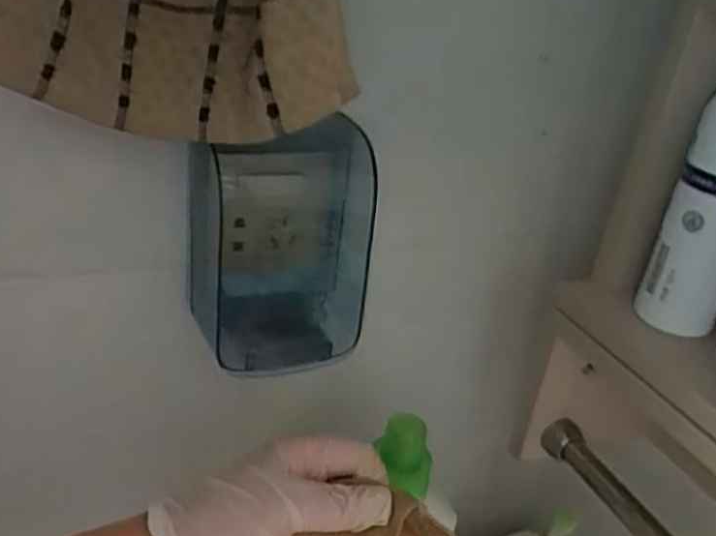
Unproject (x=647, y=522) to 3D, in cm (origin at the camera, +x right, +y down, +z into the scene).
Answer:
(18.8, 16.7, 48.8)

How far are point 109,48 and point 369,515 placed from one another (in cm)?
26.0

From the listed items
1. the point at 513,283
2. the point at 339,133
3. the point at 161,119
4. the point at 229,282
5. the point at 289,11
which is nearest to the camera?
the point at 289,11

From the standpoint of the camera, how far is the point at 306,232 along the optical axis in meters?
0.487

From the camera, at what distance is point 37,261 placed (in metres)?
0.441

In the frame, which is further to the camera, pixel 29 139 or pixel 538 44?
pixel 538 44

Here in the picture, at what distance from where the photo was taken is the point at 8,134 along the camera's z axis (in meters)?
0.360

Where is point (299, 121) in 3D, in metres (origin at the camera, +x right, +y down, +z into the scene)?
(-0.030, -0.074, 0.374)

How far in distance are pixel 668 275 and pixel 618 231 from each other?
0.067 metres

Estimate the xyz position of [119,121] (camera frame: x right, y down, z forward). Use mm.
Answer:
(-123, -75, 375)

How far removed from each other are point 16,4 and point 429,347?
0.462 metres

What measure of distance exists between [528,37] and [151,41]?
10.42 inches

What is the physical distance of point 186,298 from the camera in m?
0.498

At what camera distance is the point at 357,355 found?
0.671 meters

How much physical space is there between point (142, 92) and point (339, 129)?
127 mm

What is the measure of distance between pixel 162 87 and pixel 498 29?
23.0cm

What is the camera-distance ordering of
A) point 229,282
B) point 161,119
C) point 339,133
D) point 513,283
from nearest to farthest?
1. point 161,119
2. point 339,133
3. point 229,282
4. point 513,283

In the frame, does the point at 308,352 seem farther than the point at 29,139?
Yes

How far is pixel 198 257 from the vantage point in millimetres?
481

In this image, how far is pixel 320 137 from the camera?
1.481 ft

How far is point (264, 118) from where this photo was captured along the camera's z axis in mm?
366

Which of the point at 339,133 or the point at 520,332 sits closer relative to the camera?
the point at 339,133

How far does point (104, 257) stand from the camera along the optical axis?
453 millimetres
